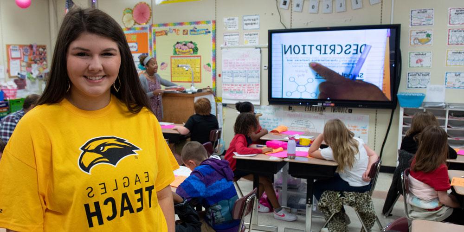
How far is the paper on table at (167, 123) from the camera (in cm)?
516.8
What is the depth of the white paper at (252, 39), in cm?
593.8
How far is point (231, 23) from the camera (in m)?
6.043
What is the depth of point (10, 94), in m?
6.598
